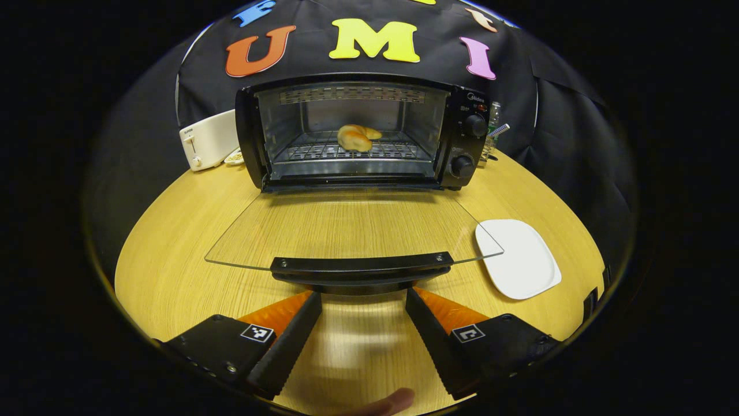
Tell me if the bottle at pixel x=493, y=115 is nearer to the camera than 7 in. no
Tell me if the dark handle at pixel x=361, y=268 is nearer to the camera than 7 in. yes
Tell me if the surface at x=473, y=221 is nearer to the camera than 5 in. no
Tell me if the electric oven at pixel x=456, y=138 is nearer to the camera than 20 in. yes
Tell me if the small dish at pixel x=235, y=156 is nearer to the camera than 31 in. yes
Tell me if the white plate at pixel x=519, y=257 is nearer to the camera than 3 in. no
